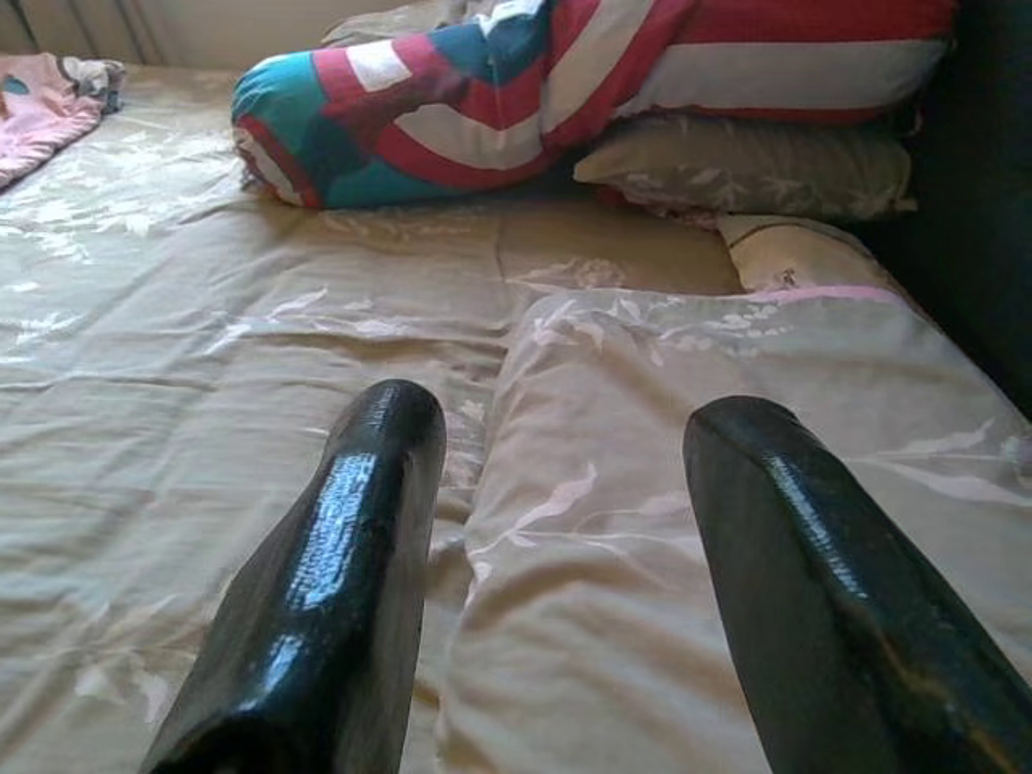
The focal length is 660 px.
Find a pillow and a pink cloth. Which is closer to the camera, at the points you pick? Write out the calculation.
Pillow: at (674, 162), depth ~ 74.8 cm
Pink cloth: at (55, 97), depth ~ 99.4 cm
Compare the depths: 74.8 < 99.4
Closer to the camera: pillow
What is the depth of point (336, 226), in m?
0.801
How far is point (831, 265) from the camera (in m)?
0.683
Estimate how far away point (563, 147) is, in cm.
78.7
